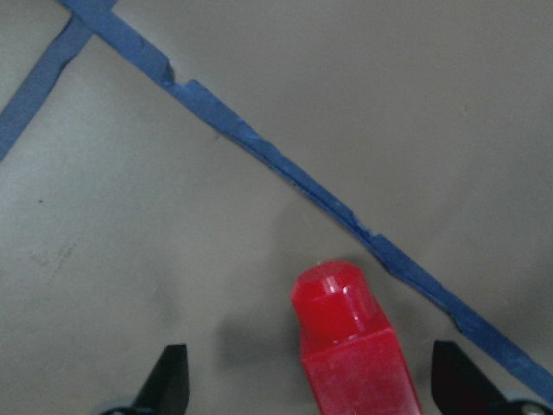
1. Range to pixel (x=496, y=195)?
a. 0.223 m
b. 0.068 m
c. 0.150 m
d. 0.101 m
c.
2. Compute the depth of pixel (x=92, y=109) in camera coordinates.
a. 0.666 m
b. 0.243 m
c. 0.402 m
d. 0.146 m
d.
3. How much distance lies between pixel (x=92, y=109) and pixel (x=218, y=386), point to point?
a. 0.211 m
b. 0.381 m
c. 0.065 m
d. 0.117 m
d.
